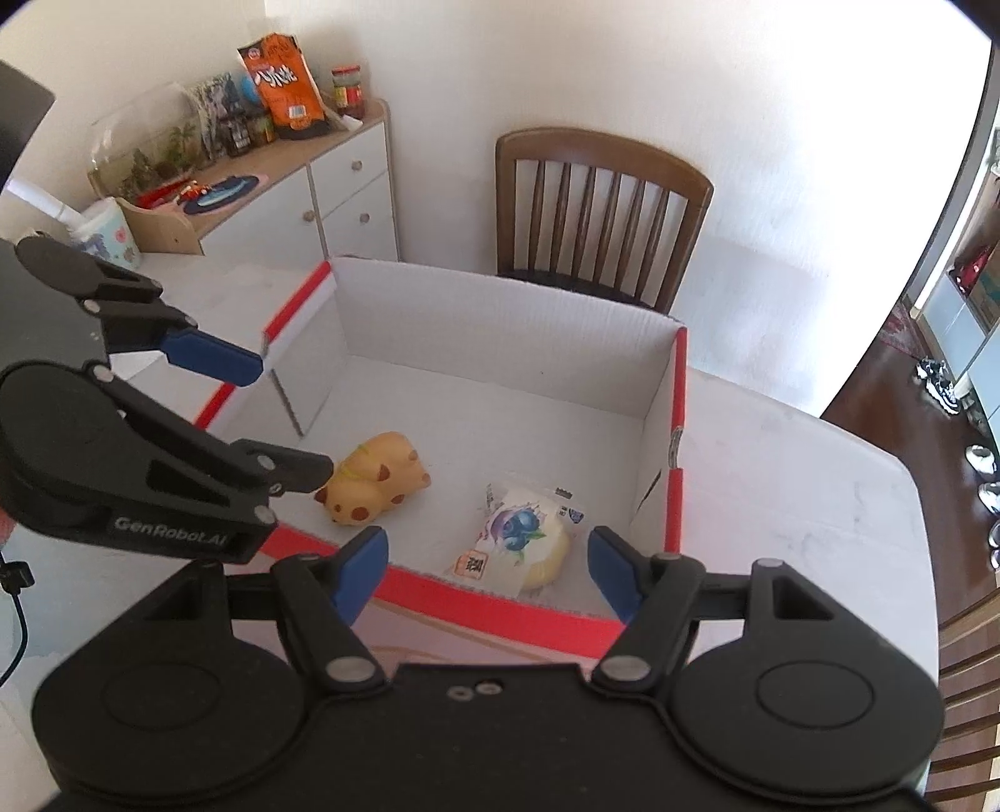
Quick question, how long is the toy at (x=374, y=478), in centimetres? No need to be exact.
Best guess, 7 centimetres.
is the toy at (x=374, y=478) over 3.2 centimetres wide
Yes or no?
yes
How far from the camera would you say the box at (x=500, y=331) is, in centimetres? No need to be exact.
About 35 centimetres.
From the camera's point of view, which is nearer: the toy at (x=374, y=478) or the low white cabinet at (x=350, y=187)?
That would be the toy.
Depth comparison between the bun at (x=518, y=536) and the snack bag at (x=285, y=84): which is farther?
The snack bag is further.
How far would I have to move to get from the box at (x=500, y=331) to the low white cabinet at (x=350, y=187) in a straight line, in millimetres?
Around 754 millimetres.
